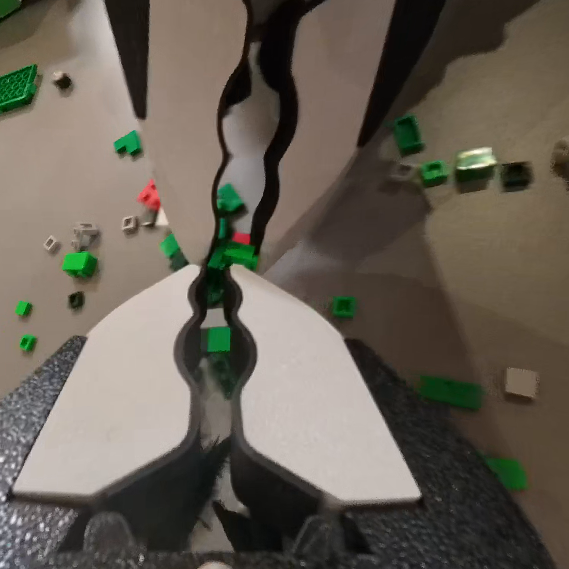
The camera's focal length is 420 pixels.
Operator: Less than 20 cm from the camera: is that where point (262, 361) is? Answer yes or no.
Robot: Yes.
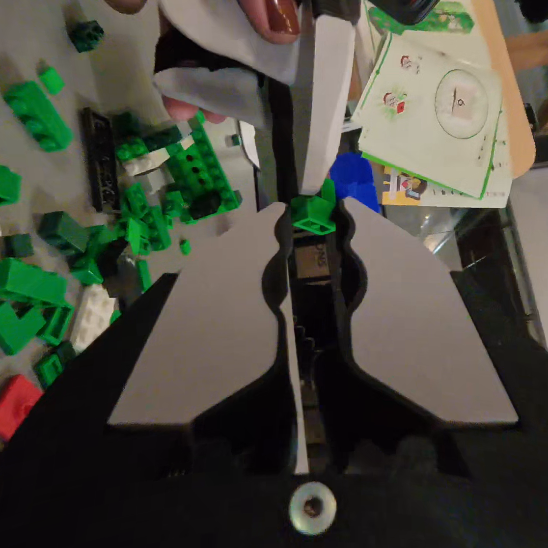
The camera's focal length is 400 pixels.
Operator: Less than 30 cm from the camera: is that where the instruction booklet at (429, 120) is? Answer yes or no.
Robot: No.
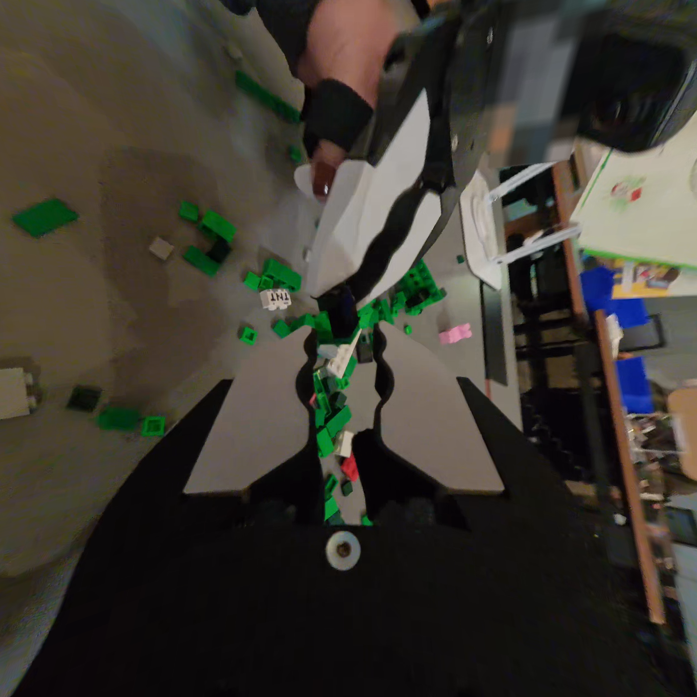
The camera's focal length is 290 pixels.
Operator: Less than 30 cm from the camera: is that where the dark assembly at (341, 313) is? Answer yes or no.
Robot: Yes.
